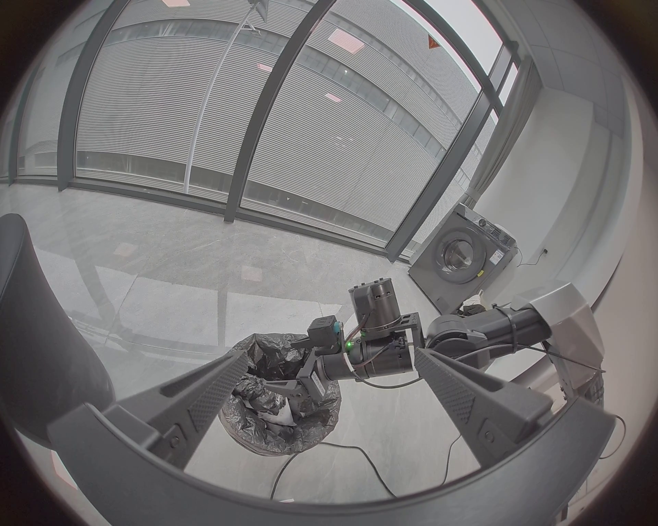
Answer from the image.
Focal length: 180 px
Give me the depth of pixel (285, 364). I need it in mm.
330 millimeters
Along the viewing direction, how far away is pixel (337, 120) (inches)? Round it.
37 inches
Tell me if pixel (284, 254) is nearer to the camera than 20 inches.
no
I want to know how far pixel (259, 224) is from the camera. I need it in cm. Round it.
118 centimeters
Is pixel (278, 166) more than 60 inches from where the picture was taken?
no
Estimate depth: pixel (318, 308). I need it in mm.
821 millimeters
